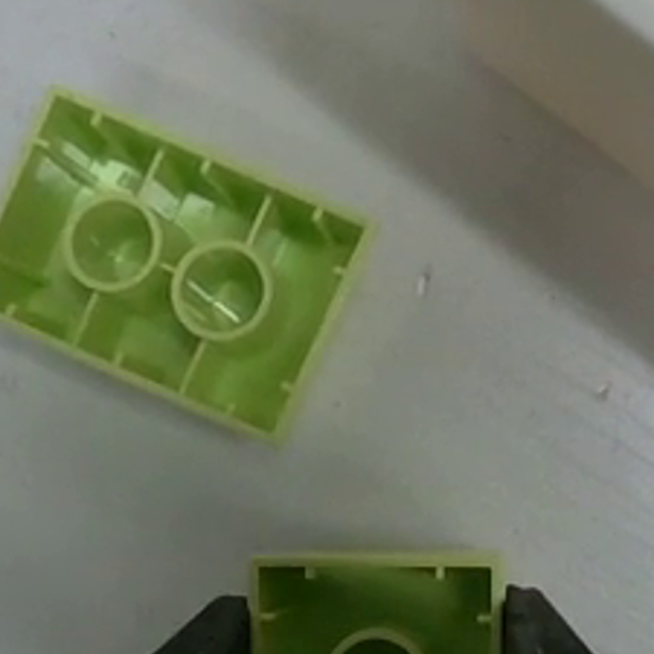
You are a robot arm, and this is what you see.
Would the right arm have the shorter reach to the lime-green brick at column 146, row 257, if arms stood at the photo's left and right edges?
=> No.
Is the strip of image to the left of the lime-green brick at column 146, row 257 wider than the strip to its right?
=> No.
